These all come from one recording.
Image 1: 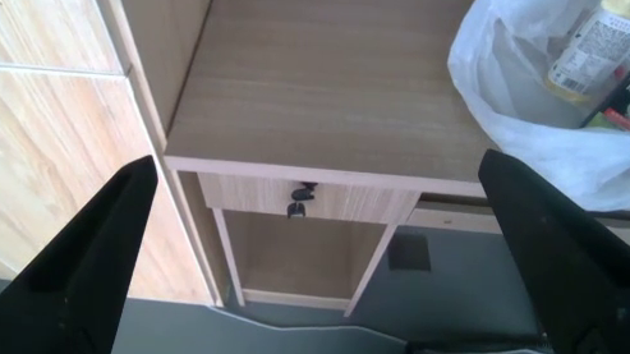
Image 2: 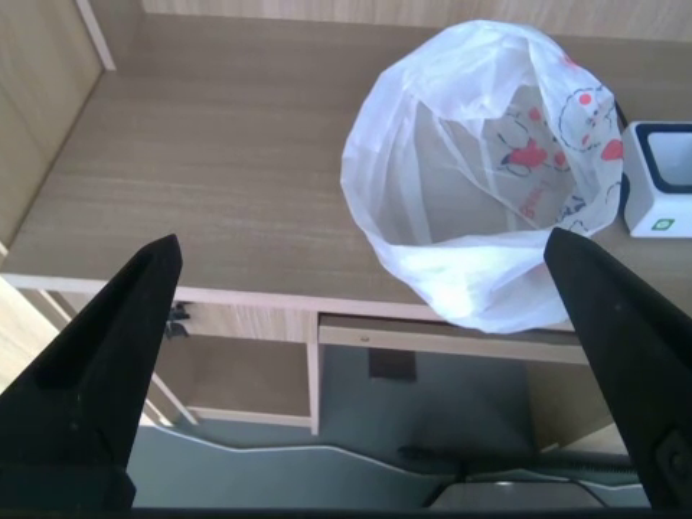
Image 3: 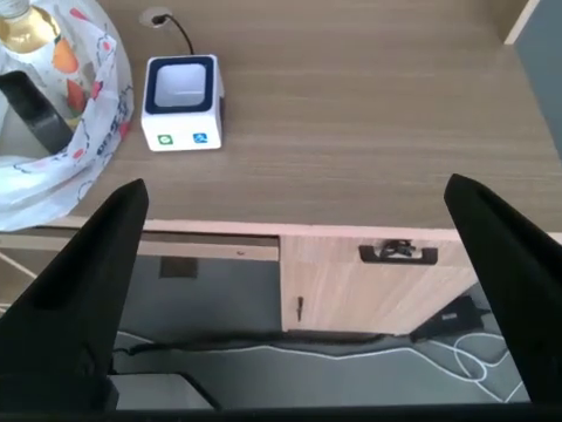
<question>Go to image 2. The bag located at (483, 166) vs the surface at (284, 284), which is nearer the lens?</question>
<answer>the surface at (284, 284)</answer>
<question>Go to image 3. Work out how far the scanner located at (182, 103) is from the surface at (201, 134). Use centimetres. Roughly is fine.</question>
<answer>approximately 4 centimetres</answer>
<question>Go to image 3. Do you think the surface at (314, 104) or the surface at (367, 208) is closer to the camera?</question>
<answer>the surface at (367, 208)</answer>
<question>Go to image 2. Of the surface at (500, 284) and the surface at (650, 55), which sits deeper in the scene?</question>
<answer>the surface at (650, 55)</answer>
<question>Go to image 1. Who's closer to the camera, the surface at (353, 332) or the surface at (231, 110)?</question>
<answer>the surface at (231, 110)</answer>
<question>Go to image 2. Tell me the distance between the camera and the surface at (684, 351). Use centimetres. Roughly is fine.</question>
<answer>approximately 9 centimetres</answer>
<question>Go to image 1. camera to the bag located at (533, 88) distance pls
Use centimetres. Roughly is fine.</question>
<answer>approximately 58 centimetres</answer>
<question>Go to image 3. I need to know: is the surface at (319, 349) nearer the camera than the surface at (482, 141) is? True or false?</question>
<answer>false</answer>
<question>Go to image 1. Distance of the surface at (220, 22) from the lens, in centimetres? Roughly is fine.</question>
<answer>approximately 61 centimetres</answer>
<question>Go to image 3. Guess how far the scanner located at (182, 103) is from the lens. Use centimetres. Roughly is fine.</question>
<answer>approximately 48 centimetres</answer>
